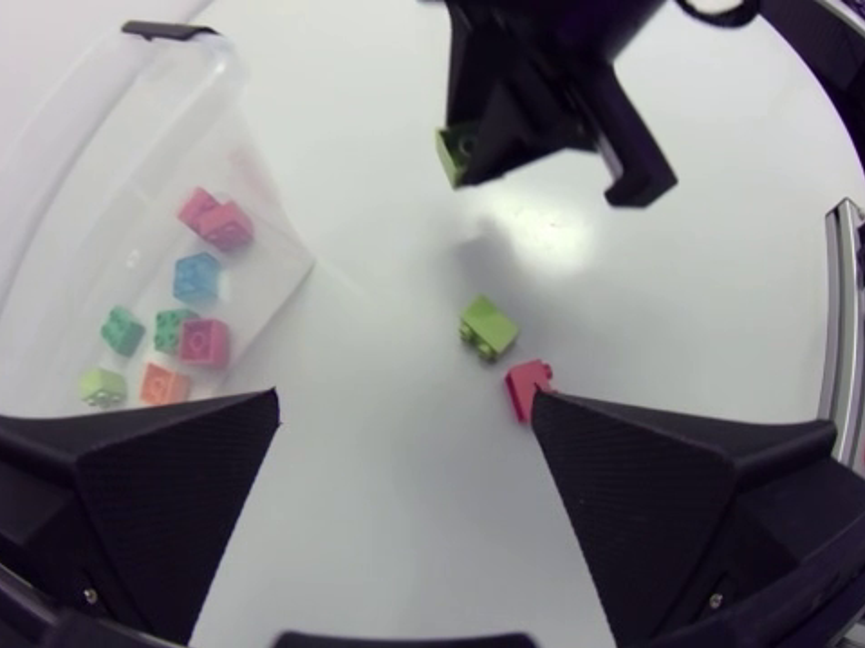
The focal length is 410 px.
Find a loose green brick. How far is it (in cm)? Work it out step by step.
Pixel: (486, 327)
Edges: (465, 310), (507, 349)
Size in pixels = √((507 - 465)² + (349 - 310)²) = 57 px
Actual size ≈ 3.3 cm
Depth = focal length · actual size / size in pixels = 410 · 3.3 / 57 = 23.7 cm
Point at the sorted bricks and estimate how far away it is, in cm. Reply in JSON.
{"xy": [217, 221], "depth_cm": 18.7}
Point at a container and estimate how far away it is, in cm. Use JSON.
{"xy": [60, 235], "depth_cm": 22.6}
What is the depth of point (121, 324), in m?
0.16
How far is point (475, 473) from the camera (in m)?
0.23
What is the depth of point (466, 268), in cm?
27.3
